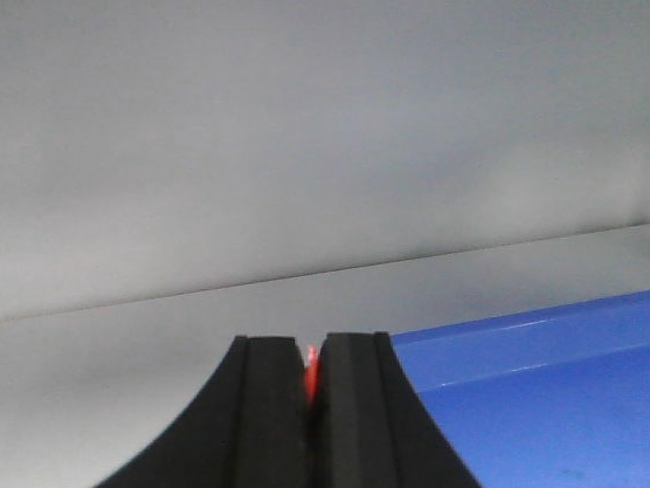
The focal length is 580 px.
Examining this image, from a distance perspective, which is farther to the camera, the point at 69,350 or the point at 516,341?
the point at 69,350

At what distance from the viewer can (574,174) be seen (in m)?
0.603

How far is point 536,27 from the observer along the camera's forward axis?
1.777ft

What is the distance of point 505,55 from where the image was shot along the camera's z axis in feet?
1.781

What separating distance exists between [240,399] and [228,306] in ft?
1.382

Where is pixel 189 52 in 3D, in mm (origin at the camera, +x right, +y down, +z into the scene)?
(-113, -160, 474)

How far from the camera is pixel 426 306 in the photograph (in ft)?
1.594

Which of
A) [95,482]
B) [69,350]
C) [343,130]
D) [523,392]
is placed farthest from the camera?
[343,130]

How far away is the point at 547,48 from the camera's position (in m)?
0.551

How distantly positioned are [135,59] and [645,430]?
0.442m

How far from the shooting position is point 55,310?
51.2 centimetres

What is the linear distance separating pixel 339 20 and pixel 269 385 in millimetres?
457

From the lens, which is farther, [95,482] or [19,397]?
[19,397]

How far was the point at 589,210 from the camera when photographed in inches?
24.50

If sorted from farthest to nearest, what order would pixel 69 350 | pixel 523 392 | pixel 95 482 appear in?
1. pixel 69 350
2. pixel 523 392
3. pixel 95 482

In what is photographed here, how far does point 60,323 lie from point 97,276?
0.050m

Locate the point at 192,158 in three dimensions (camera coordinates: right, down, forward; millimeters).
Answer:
(-117, -75, 501)

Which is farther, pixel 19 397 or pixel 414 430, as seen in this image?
pixel 19 397

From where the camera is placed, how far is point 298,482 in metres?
0.075

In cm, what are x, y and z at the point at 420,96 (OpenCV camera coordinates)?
(8.9, -13.8, 53.5)

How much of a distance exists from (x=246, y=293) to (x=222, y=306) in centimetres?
2.9

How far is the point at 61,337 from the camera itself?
466 mm

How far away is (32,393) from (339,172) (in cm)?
31.0
